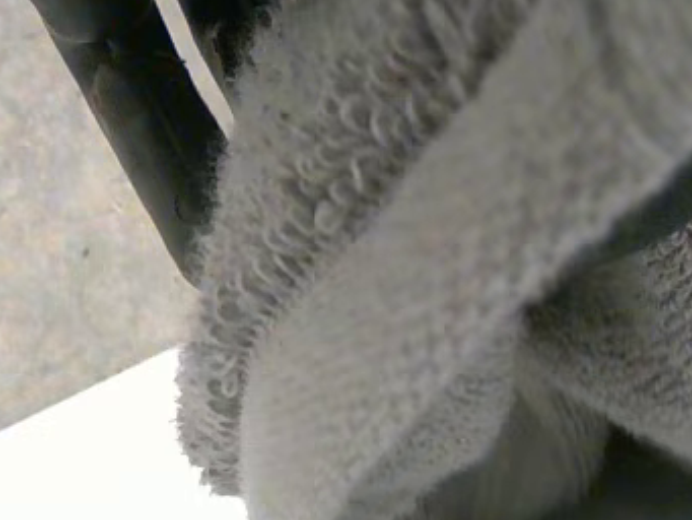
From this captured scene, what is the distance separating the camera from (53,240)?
64.8cm

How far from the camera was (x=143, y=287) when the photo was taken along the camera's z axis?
0.672m

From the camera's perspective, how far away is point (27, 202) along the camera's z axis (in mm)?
640

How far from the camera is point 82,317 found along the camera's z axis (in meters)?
0.662

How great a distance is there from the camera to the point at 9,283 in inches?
25.36

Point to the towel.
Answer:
(465,279)

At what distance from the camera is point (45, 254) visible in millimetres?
648
